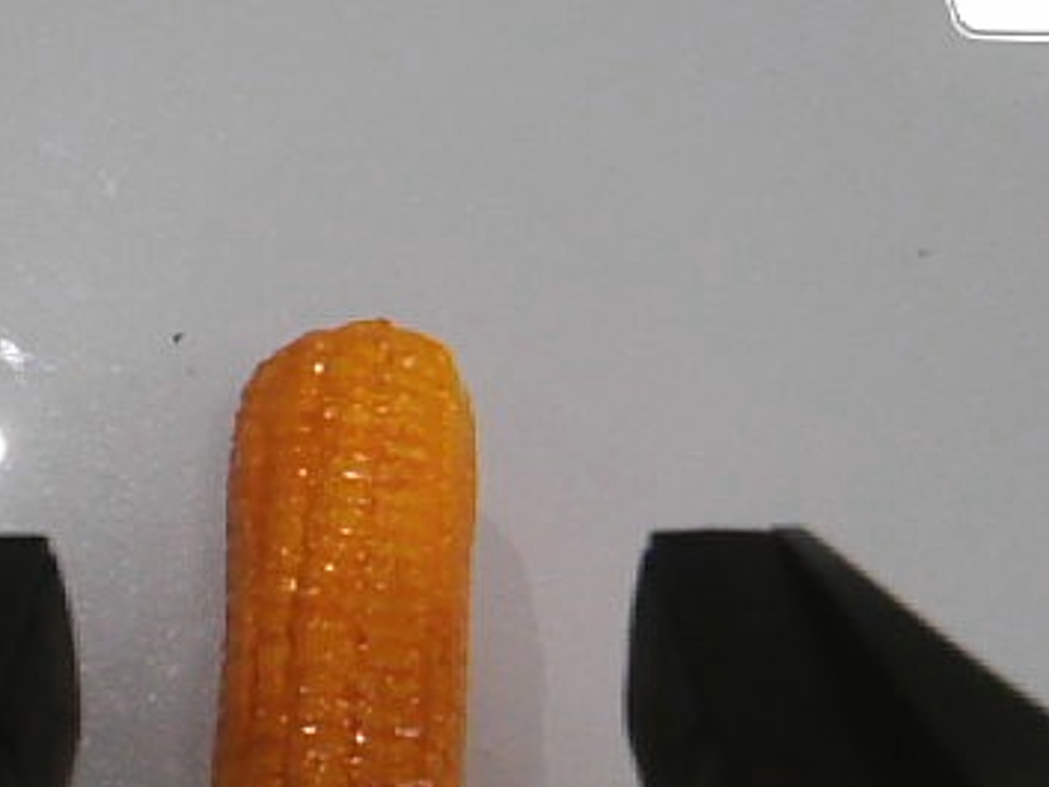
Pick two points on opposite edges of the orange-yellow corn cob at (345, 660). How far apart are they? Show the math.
Actual size ≈ 3.8 cm
Edge pixels: (227, 657), (465, 664)
Apparent size = sqrt((465 - 227)^2 + (664 - 657)^2) = 238 px
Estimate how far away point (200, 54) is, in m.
0.364
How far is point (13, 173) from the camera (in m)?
0.341
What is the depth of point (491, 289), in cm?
32.1
